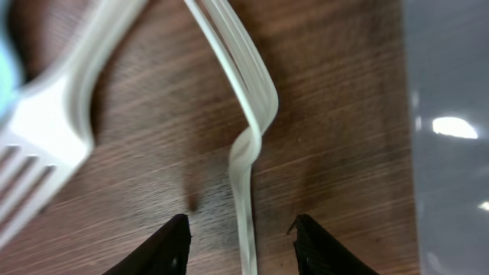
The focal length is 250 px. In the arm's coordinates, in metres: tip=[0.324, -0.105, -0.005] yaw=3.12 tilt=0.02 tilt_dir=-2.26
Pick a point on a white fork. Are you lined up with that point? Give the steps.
White fork: at (46, 138)
Spot straight below the gripper: (241, 211)
Error right in the picture ≈ -0.070 m
Error up in the picture ≈ 0.033 m
Picture right, in the arm's axes = (cos(yaw), sin(yaw)) = (cos(3.12), sin(3.12)) = (-1.000, 0.022)
Picture up, in the arm's axes = (-sin(yaw), cos(yaw)) = (-0.022, -1.000)
Move = error right · picture right + error up · picture up = -0.070 · (-1.000, 0.022) + 0.033 · (-0.022, -1.000) = (0.069, -0.035) m
Target = tip + move = (0.324, -0.105) + (0.069, -0.035) = (0.393, -0.140) m
Length of the move = √(0.069² + (-0.035)²) = 0.077 m
Lined up (within 0.02 m)? 0.077 ≥ 0.02, so no
